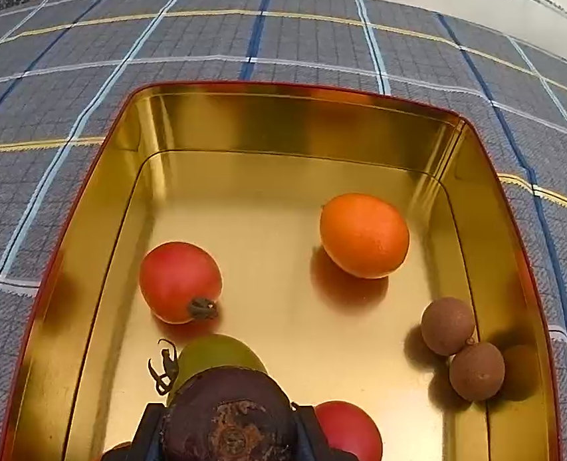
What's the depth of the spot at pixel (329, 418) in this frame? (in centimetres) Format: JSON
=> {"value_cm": 12.2}
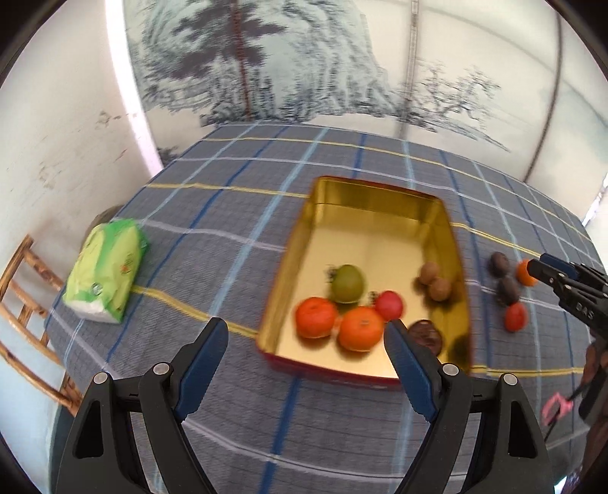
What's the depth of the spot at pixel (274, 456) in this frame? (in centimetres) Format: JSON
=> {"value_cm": 13.9}
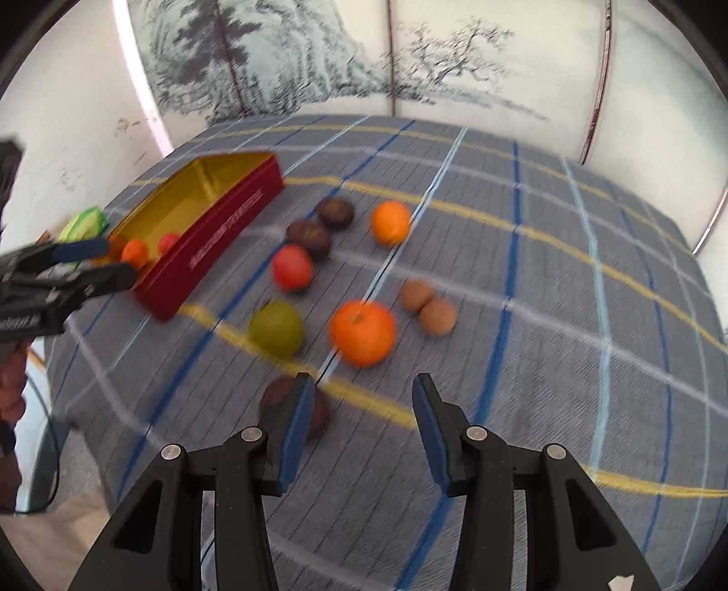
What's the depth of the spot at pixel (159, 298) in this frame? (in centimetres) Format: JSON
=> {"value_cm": 20.2}
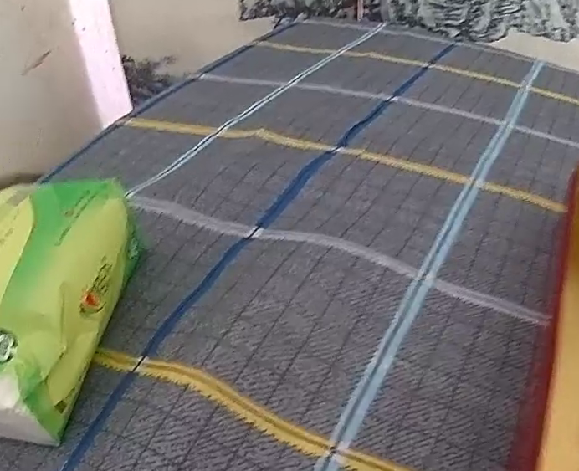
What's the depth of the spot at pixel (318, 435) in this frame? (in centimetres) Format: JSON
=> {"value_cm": 19.9}
